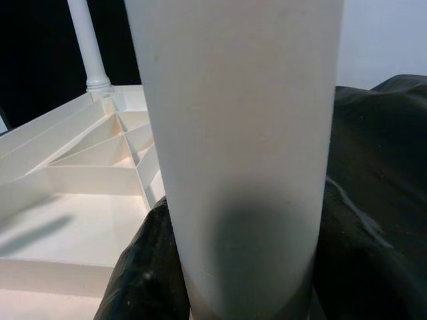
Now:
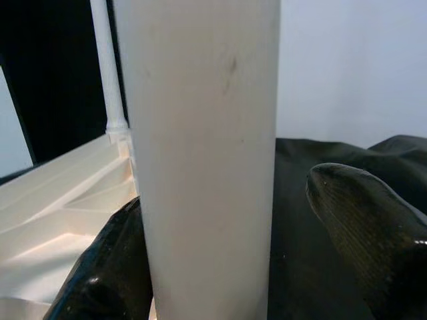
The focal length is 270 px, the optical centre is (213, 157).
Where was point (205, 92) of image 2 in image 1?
out of view
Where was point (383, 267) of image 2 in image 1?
on the gripper
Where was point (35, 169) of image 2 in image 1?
[12, 133]
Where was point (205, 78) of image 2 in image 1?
out of view
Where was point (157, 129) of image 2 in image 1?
out of view
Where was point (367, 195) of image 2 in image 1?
on the gripper
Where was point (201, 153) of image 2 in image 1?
out of view
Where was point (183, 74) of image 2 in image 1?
out of view
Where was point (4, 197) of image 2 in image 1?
out of view
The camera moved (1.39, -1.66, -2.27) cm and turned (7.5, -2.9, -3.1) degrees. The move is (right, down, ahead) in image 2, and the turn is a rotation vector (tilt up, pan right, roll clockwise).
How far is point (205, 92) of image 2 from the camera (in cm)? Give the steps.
Match in image 1: out of view, so can't triangulate
Depth by eye ~ 5.6 cm
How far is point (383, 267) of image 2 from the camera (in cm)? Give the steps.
Match in image 1: it moves with the camera, so can't triangulate
Depth by eye ~ 6.1 cm
